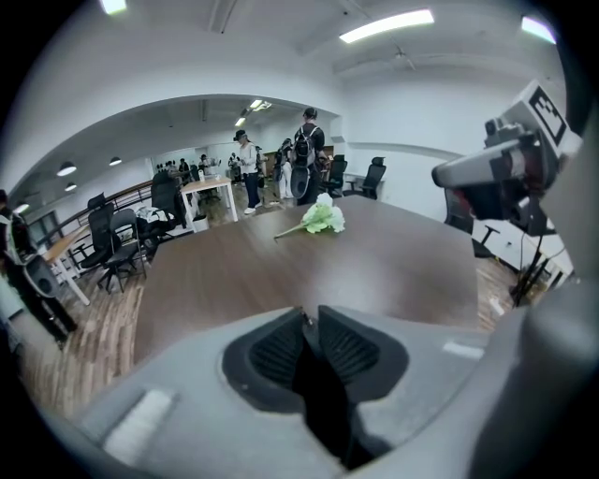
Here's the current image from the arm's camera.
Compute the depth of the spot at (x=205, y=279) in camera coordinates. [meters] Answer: About 0.338 m
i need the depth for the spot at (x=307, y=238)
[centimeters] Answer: About 52.1 cm
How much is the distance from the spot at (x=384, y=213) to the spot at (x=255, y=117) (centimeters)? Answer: About 655.8 cm
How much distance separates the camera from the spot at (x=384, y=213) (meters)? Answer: About 0.736 m
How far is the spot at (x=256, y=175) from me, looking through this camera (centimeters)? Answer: About 268.6 cm
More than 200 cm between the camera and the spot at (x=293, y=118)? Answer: Yes
